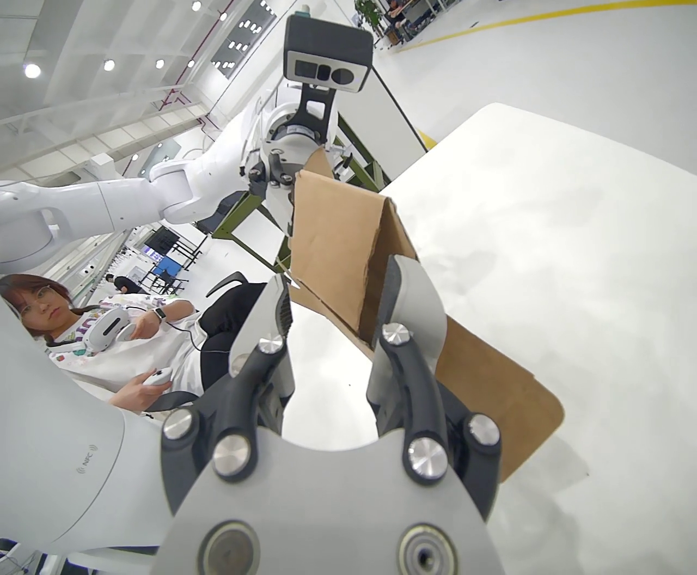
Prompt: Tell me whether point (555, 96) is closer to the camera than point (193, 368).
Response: no

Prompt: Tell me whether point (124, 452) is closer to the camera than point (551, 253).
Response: no

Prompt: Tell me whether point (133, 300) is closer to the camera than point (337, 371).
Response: no

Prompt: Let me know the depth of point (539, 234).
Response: 274 millimeters

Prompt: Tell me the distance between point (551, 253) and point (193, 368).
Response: 952 millimeters

